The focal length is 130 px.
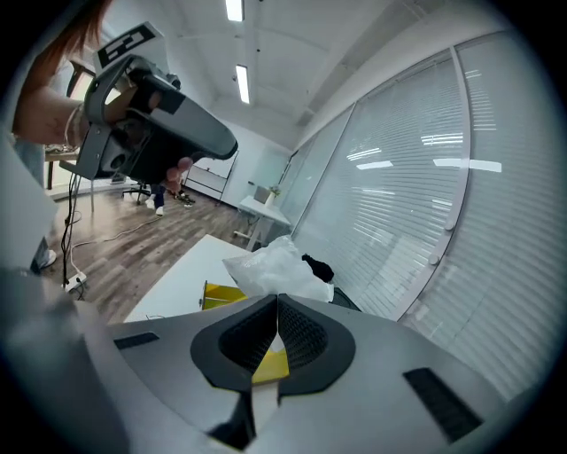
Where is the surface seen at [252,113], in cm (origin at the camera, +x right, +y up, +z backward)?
(-92.6, 337.7, -325.0)

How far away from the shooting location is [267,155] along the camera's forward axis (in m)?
3.710

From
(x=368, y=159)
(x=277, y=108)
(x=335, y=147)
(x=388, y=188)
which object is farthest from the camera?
(x=277, y=108)

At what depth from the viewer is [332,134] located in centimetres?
137.4

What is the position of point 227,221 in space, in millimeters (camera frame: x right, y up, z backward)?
(-1266, 126, -2902)

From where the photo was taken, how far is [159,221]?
1.603 m

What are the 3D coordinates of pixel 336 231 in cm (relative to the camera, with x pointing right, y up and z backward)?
(30.5, -2.9, -73.6)

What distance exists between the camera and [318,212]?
1025 mm

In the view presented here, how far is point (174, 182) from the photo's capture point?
0.107m

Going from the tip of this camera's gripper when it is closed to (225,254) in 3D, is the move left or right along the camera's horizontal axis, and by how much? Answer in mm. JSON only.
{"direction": "left", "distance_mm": 213}

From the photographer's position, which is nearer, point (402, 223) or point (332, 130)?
point (402, 223)

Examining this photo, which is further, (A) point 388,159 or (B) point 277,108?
(B) point 277,108

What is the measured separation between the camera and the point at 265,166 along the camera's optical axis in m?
3.785

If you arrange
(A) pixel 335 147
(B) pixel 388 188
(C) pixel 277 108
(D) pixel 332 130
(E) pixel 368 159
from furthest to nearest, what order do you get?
(C) pixel 277 108 → (D) pixel 332 130 → (A) pixel 335 147 → (E) pixel 368 159 → (B) pixel 388 188

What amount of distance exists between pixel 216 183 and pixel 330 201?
363.8 cm

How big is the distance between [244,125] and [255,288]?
14.951 feet

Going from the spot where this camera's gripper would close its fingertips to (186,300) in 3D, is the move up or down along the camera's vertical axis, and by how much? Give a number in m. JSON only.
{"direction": "down", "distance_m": 0.114}

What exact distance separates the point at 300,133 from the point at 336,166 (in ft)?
11.822

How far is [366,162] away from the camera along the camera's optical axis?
2.245 feet

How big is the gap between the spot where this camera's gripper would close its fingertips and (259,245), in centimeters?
248.7

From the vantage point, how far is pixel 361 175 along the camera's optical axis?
2.274ft

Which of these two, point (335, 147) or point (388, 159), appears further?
point (335, 147)

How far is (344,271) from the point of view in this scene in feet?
1.849

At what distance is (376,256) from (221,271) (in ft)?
1.823

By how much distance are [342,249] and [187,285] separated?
64.7 cm

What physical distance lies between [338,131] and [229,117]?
11.965 feet

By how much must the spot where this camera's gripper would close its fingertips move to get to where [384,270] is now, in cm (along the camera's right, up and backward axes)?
(36.3, -9.8, -28.3)
